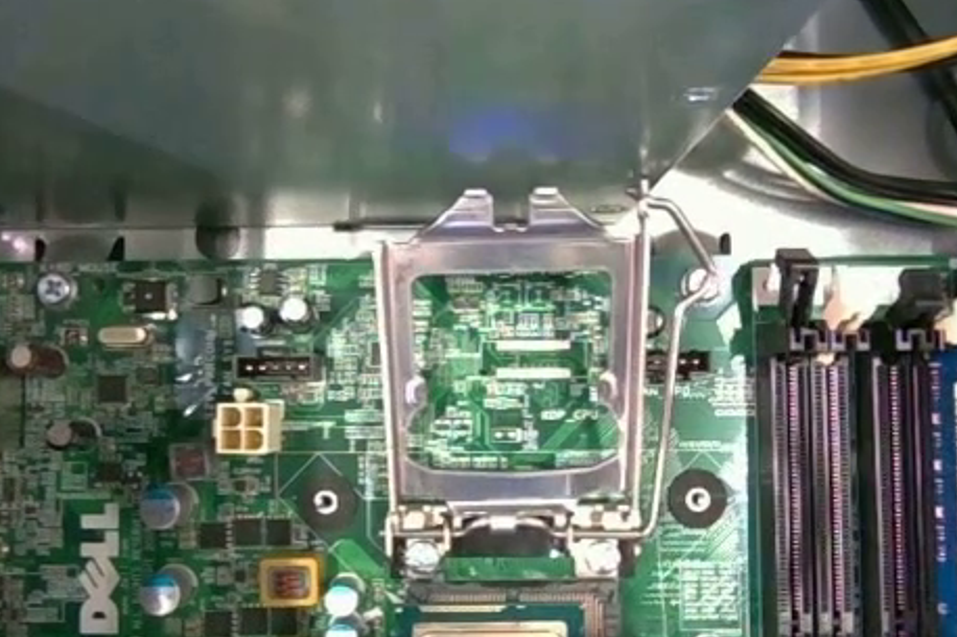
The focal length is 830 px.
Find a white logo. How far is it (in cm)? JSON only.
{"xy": [99, 577], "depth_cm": 16.8}
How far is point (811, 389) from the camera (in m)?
0.164
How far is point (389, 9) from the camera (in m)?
0.081
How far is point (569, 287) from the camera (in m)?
0.171
